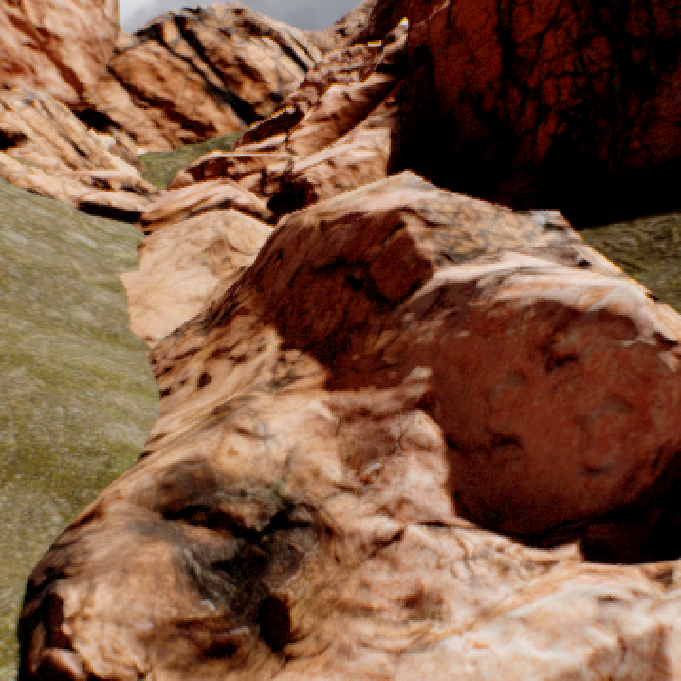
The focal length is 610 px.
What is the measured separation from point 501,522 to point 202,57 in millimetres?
50926

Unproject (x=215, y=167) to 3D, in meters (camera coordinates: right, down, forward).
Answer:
(-6.38, -8.76, 31.13)

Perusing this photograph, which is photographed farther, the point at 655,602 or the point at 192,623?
the point at 192,623

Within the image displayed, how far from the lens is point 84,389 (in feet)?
38.8

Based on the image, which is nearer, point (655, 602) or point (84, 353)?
point (655, 602)

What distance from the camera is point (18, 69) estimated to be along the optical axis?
136ft

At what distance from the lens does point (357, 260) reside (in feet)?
39.0

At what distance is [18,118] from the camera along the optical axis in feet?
100.0

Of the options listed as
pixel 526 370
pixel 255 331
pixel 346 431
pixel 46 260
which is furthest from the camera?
pixel 46 260

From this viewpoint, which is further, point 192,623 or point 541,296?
point 541,296

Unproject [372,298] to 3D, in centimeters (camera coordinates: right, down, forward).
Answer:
(59, -76, 1126)

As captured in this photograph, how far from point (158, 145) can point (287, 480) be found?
42.1m

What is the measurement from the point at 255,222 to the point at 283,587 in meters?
15.8

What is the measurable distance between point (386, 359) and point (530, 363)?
2520 millimetres

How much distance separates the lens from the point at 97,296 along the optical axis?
16.8 metres

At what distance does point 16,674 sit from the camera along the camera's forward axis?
6.74 metres

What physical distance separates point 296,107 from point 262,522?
30.2 meters

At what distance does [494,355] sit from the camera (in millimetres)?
9102

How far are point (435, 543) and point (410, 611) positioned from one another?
3.03 feet

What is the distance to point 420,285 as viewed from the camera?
1083cm

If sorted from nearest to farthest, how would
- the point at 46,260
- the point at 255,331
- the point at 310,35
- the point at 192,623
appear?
1. the point at 192,623
2. the point at 255,331
3. the point at 46,260
4. the point at 310,35

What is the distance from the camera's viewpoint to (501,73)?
28.1 meters

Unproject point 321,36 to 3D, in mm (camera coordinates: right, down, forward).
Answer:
(-2007, -31763, 64541)
